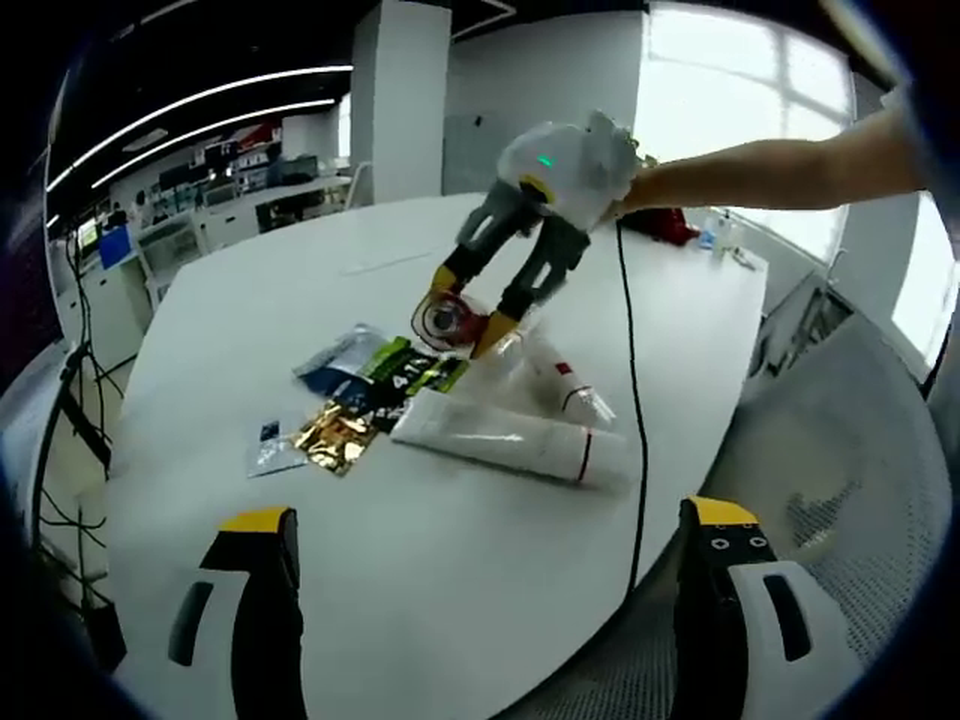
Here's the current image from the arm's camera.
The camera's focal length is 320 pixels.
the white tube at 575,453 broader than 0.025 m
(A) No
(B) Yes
B
